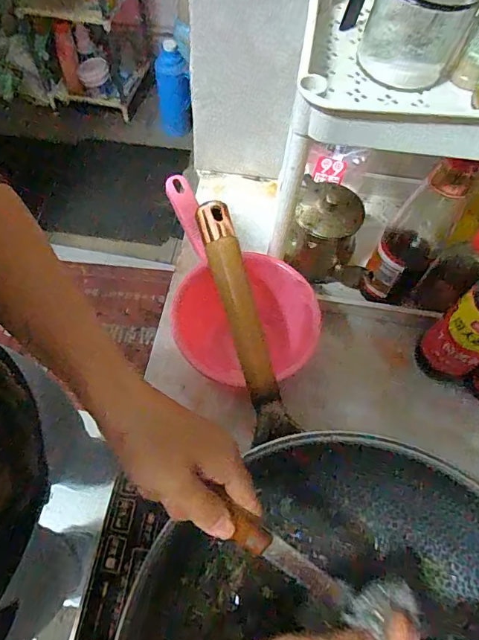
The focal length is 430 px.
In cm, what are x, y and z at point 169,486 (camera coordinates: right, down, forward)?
(-4.0, 9.2, 24.6)

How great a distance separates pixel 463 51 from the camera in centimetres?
35.0

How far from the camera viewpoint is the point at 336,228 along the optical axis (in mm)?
490

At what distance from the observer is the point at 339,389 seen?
0.553 metres

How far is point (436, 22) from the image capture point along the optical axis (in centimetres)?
32.0

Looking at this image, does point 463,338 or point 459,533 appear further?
point 463,338

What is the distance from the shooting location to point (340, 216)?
0.493 meters

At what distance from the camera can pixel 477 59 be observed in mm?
352

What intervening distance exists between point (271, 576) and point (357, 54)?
460 millimetres

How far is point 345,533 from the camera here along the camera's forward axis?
0.404 m

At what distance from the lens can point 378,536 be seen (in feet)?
1.311

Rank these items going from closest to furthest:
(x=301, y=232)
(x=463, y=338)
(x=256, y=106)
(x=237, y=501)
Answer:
1. (x=237, y=501)
2. (x=463, y=338)
3. (x=301, y=232)
4. (x=256, y=106)

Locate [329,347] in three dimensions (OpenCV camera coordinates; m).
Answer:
(0.111, 0.032, 0.554)

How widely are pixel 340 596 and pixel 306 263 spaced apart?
36.8cm

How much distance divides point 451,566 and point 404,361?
22.4 cm

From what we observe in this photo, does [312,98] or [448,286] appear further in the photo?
[448,286]

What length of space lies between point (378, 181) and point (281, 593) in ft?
1.726

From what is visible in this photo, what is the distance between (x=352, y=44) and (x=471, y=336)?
30.1cm

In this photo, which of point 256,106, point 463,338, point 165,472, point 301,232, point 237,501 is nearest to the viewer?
point 165,472

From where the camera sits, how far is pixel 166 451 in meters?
0.245

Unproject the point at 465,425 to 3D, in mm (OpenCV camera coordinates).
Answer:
(256, 118, 518)

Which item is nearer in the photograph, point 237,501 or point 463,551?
point 237,501

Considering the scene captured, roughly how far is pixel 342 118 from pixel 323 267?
26.4 centimetres
